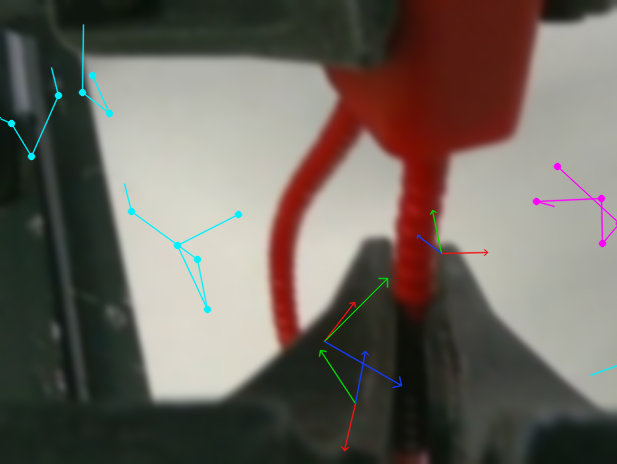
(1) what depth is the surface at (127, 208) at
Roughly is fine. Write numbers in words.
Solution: fifty centimetres
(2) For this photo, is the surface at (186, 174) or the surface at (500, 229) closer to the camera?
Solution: the surface at (500, 229)
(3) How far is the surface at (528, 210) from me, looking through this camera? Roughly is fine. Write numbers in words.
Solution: forty centimetres
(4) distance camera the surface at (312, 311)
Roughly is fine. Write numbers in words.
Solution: forty-two centimetres
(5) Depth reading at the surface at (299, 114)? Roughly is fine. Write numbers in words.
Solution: forty-nine centimetres
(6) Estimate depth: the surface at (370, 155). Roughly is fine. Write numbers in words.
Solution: forty-five centimetres
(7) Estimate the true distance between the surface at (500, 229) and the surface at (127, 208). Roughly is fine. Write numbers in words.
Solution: twenty-two centimetres
